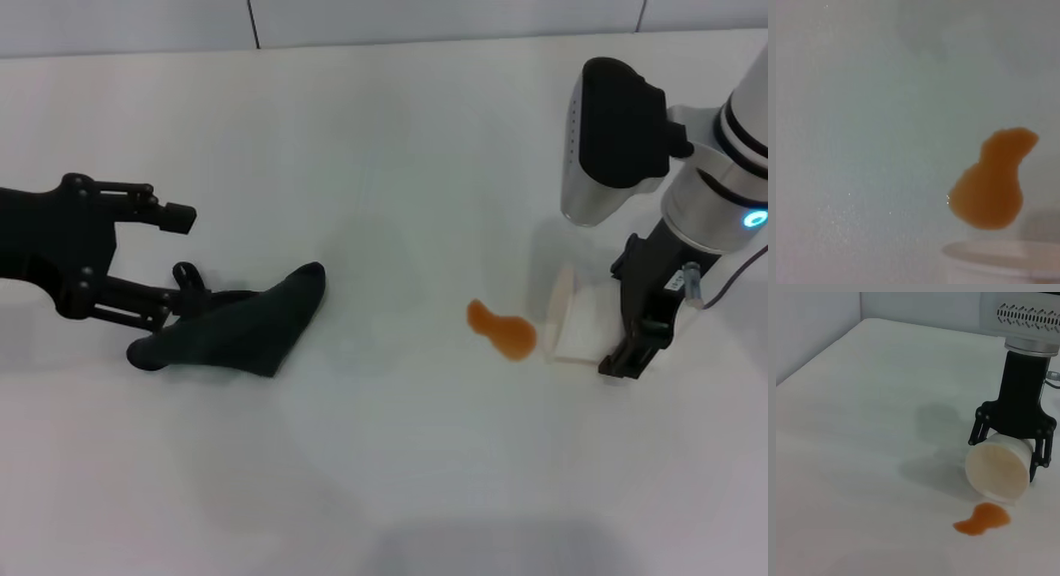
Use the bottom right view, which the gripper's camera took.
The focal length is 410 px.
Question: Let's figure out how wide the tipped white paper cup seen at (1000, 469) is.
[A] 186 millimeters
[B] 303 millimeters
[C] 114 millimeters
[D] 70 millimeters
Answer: D

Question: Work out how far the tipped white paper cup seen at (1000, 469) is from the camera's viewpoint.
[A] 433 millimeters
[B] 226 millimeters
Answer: A

